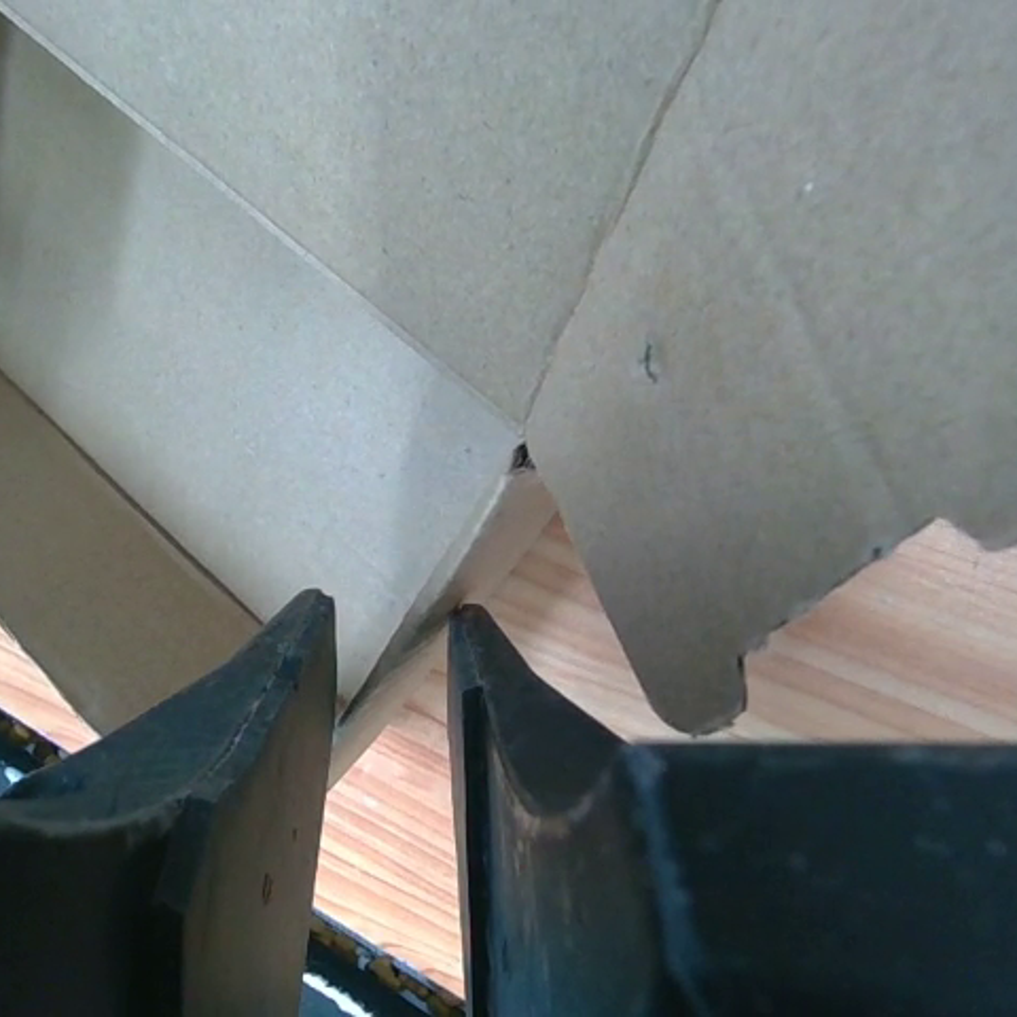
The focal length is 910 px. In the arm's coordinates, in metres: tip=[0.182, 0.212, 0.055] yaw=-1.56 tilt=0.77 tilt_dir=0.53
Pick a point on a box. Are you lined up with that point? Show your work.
Box: at (238, 291)
Where the gripper would land, going straight down: (488, 548)
Gap right in the picture ≈ -0.056 m
Gap up in the picture ≈ 0.052 m
Picture right, in the arm's axes = (cos(yaw), sin(yaw)) = (cos(-1.56), sin(-1.56)) = (0.011, -1.000)
Picture up, in the arm's axes = (-sin(yaw), cos(yaw)) = (1.000, 0.011)
Move = gap right × picture right + gap up × picture up = -0.056 × (0.011, -1.000) + 0.052 × (1.000, 0.011) = (0.051, 0.057) m
New position = tip + move = (0.182, 0.212) + (0.051, 0.057) = (0.233, 0.269) m
Distance to move = √(0.051² + 0.057²) = 0.076 m
Lined up (within 0.02 m)? 0.076 ≥ 0.02, so no
